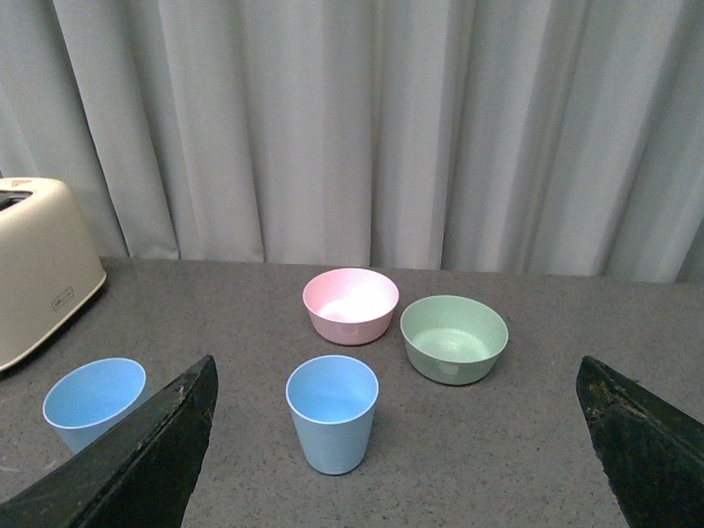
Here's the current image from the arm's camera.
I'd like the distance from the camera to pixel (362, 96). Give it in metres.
0.573 m

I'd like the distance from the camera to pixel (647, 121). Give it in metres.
0.567 m

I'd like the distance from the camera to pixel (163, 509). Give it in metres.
0.077 m

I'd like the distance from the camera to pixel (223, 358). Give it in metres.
0.518 m

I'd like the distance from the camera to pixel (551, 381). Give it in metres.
0.484 m

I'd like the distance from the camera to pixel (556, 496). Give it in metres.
0.368 m

